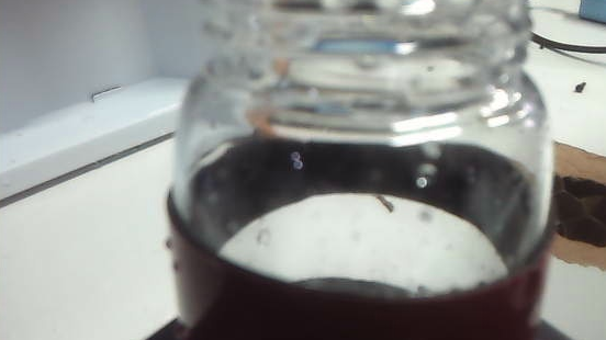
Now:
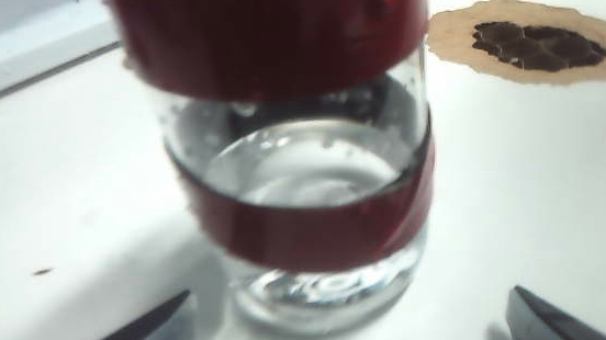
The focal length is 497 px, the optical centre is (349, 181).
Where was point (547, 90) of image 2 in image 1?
[596, 274]
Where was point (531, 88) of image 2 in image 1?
[578, 269]
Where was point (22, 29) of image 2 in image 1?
[29, 129]
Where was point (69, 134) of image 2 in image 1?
[65, 268]
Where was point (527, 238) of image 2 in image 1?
out of view
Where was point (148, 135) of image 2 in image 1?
[151, 281]
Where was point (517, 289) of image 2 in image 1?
out of view
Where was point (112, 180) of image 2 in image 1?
out of view
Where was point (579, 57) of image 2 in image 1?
out of view
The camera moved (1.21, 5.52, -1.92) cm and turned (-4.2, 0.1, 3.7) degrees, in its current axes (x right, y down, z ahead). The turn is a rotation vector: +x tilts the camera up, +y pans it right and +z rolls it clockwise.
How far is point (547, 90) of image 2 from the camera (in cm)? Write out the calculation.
In image 1: (596, 274)
Lens distortion: small
With the camera's turn undone = (596, 274) rotated by (4.2, -0.1, -3.7) degrees = (597, 221)
Parallax in y = 221 - 90 = 131 px
Pixels from centre = 221 - 181 = 40 px
Depth = (focal length * move down - pixels from centre * move ahead) / parallax = (497 * 5.52 - 40 * (-1.92)) / 131 = (2743.44 - (-76.8)) / 131 = 2820.24 / 131 = 21.5 cm
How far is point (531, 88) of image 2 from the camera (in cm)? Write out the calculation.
In image 1: (578, 269)
Lens distortion: small
With the camera's turn undone = (578, 269) rotated by (4.2, -0.1, -3.7) degrees = (579, 217)
Parallax in y = 217 - 88 = 129 px
Pixels from centre = 217 - 181 = 36 px
Depth = (focal length * move down - pixels from centre * move ahead) / parallax = (497 * 5.52 - 36 * (-1.92)) / 129 = (2743.44 - (-69.12)) / 129 = 2812.56 / 129 = 21.8 cm
